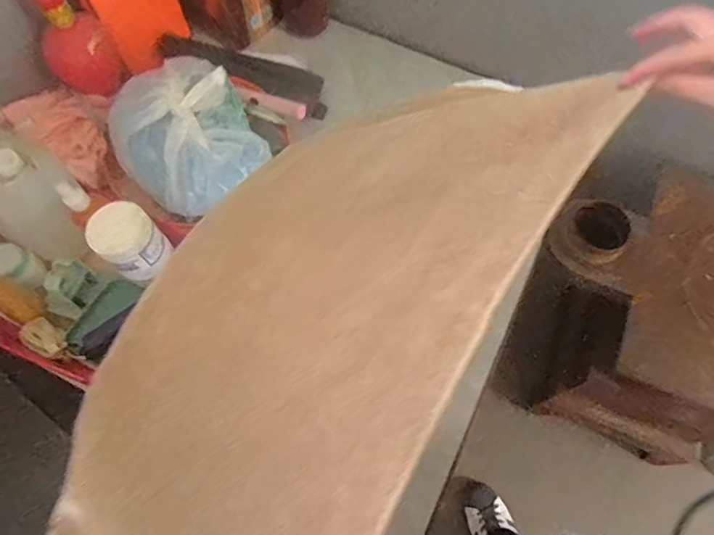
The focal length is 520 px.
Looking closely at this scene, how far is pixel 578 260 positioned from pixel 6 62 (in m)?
0.91

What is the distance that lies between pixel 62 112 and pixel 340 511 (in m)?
0.73

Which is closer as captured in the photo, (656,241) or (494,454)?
(656,241)

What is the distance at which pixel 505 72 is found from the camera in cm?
94.7

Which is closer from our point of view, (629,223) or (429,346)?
(429,346)

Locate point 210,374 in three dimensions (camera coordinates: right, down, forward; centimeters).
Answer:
(-12.4, 9.1, 43.8)

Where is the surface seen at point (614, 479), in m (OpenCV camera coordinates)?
(0.614, 0.507, 1.230)

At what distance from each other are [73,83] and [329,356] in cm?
63.4

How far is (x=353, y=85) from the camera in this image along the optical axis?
36.70 inches

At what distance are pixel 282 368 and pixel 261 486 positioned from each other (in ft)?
0.30

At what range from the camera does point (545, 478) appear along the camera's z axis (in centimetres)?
124.1

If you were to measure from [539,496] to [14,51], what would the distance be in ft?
4.47

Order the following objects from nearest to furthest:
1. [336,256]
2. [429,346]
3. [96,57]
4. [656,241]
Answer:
1. [429,346]
2. [336,256]
3. [96,57]
4. [656,241]

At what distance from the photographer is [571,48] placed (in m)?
0.86

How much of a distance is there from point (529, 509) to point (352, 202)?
1.06 m

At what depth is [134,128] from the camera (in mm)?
749

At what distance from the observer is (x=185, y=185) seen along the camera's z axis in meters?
0.74

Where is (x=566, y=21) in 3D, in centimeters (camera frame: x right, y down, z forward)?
(33.6, -39.5, 82.7)

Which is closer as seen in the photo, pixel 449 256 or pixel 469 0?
pixel 449 256

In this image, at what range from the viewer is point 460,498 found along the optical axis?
1.13m

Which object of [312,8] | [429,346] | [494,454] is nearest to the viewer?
[429,346]

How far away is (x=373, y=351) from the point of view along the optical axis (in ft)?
1.38

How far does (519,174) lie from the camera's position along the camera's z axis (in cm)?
45.9
